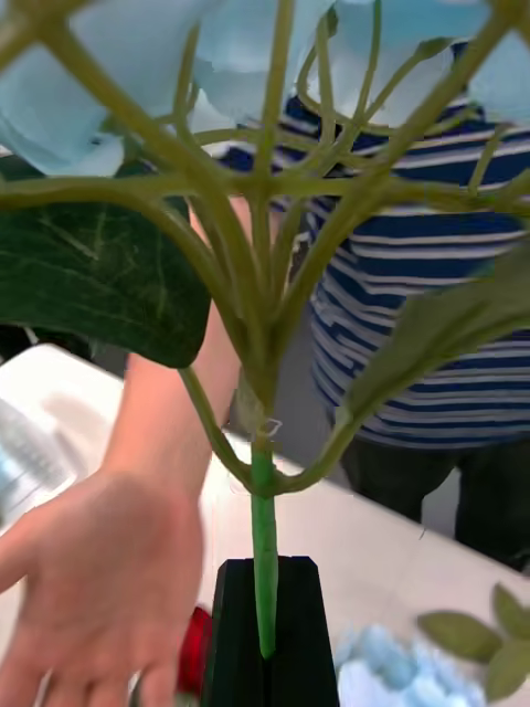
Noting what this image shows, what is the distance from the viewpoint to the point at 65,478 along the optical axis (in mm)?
618

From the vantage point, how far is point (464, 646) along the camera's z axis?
41.3 centimetres

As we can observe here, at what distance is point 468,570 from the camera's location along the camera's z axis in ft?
1.54

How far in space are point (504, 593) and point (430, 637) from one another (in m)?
0.09

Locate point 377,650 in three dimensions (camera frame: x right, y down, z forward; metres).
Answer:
(0.101, 0.254, 0.370)

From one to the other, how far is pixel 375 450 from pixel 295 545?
0.26 metres

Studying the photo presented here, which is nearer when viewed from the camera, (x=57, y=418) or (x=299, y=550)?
(x=299, y=550)

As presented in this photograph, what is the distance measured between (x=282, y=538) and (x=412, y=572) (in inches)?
6.05

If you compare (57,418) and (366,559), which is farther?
(57,418)

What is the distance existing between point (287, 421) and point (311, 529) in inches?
43.77

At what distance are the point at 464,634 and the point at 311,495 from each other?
221 mm

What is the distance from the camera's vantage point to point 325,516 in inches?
21.57

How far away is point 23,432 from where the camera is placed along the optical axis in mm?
658

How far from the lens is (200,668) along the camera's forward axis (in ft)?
1.29

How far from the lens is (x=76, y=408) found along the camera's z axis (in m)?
0.79

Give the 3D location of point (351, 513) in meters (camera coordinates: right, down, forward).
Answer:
(0.116, 0.199, 0.546)

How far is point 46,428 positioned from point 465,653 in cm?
55.1

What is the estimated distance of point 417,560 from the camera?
48.7cm

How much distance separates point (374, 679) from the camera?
1.070 ft

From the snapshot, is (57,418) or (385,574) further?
(57,418)

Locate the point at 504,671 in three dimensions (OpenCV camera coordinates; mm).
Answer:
(224, 290, 394)
